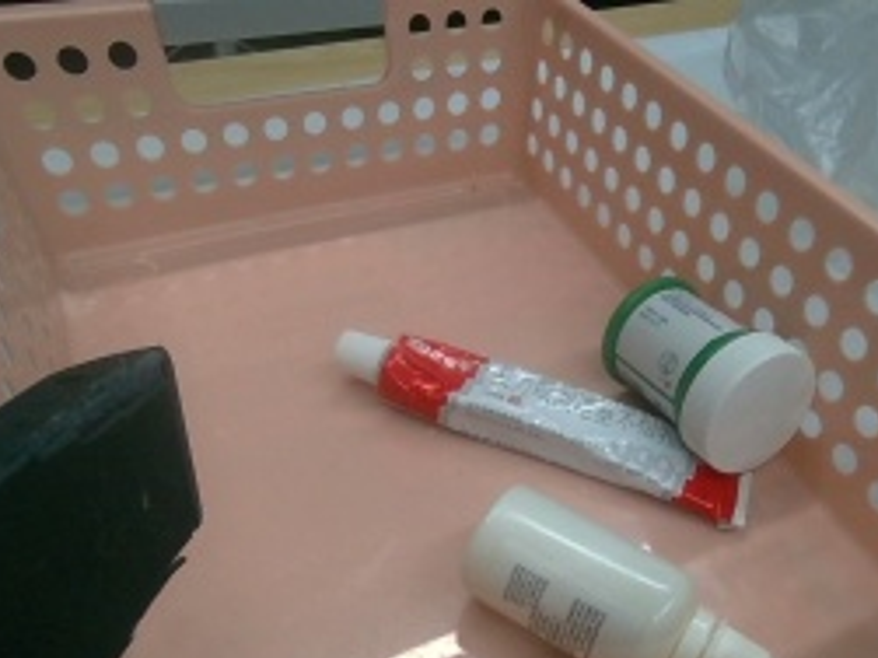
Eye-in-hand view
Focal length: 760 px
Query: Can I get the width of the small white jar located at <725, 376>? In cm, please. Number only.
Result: 3.2
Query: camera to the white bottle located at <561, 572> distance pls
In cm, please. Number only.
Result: 18.1
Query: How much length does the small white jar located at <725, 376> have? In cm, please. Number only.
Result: 6.3
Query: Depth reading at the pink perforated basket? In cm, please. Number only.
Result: 32.9
